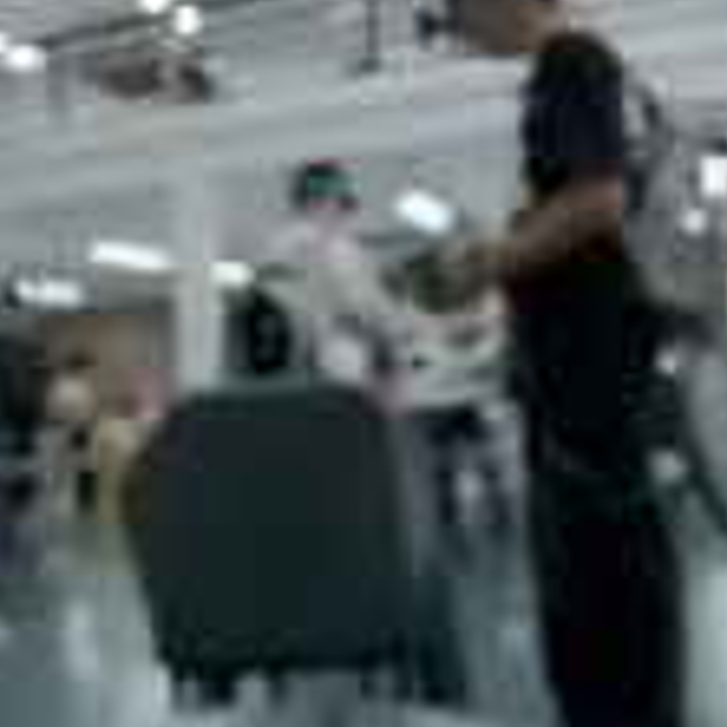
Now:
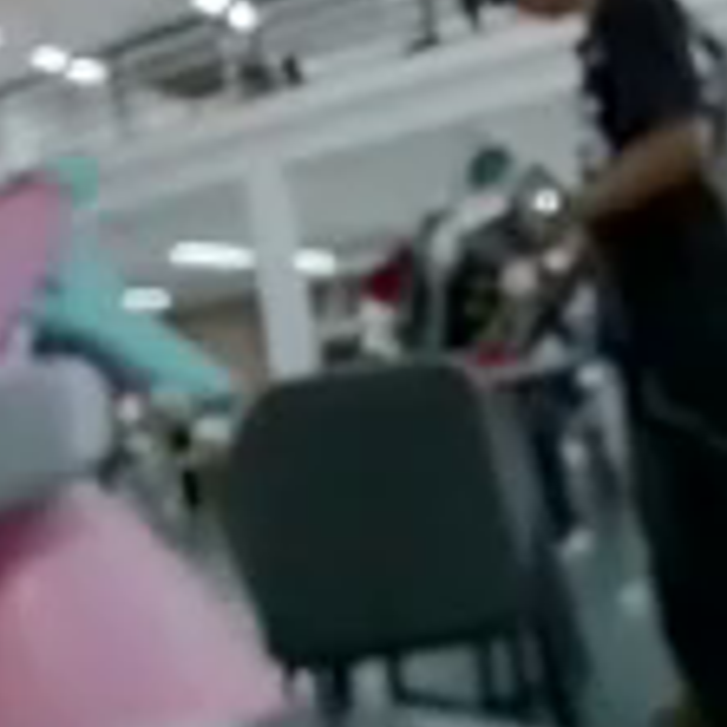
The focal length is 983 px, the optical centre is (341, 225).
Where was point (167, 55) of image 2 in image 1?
[106, 51]
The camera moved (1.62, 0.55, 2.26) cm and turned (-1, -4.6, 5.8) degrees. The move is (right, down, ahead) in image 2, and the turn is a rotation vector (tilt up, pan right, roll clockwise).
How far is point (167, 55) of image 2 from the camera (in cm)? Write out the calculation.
Match in image 1: (106, 51)
Lens distortion: small
Without the rotation = (106, 51) rotated by (1, 4.6, -5.8) degrees = (170, 57)
Parallax in x = 170 - 167 = 3 px, too small to triangulate
Estimated depth: about 745.0 cm
